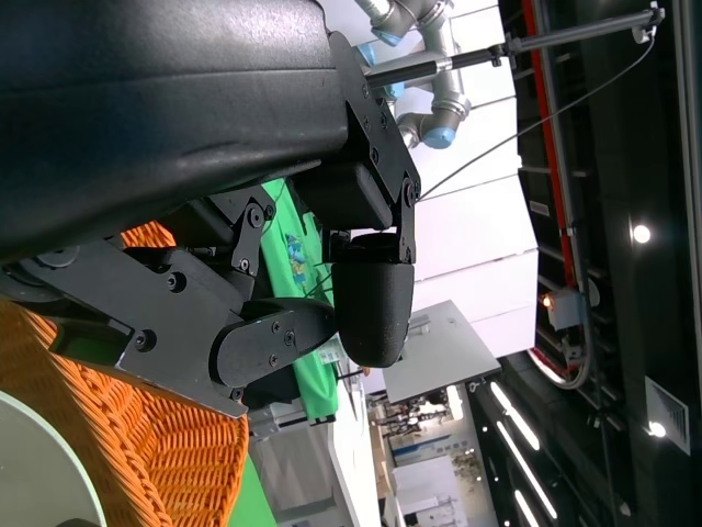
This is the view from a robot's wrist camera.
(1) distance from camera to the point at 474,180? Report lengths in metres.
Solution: 2.003 metres
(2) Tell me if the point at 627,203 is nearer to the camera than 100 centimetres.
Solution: No
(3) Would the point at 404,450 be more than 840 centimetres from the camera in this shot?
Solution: No
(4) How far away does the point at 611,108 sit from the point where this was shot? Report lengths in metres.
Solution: 2.846 metres
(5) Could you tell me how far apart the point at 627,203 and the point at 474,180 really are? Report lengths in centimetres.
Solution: 162.8 centimetres
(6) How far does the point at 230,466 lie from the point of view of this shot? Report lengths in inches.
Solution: 15.0 inches
